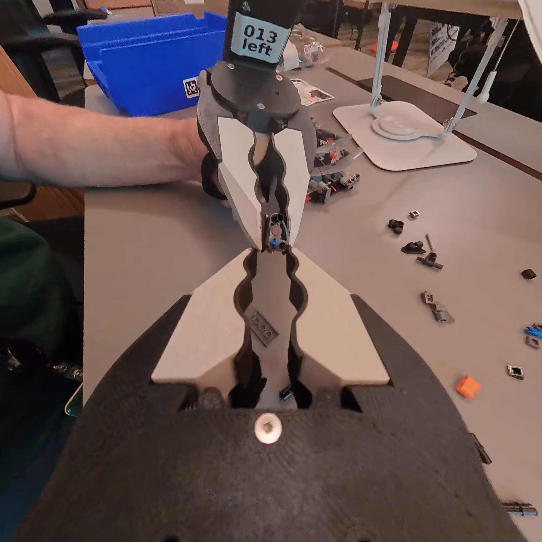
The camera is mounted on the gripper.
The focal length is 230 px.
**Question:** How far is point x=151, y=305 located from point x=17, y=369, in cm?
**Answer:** Estimated: 11.1 centimetres.

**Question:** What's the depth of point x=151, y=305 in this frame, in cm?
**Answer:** 21.7 centimetres, roughly.

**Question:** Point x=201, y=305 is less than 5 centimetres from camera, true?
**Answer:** no

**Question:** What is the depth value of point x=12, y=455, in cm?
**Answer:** The depth is 20.4 centimetres.

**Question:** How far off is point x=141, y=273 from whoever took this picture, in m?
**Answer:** Approximately 0.237 metres.

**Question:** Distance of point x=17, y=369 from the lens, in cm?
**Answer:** Close to 18.9 centimetres.

